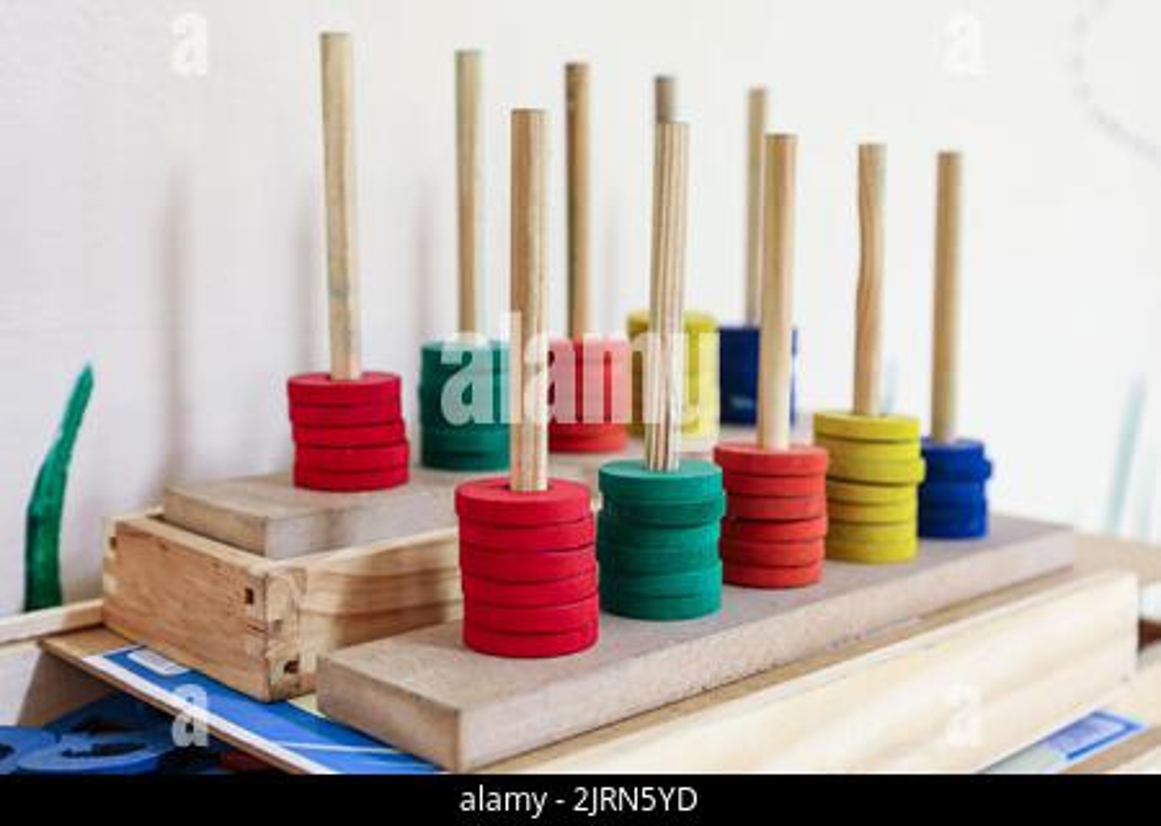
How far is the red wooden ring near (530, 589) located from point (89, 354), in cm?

Approximately 17.0 cm.

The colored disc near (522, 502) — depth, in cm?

I'd estimate 56.7 cm.

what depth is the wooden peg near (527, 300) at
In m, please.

Around 0.571 m.

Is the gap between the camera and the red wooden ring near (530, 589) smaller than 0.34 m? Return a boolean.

False

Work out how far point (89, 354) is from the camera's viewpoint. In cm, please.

The camera is 65.7 cm from point (89, 354).

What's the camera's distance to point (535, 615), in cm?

About 57.1 cm from the camera.

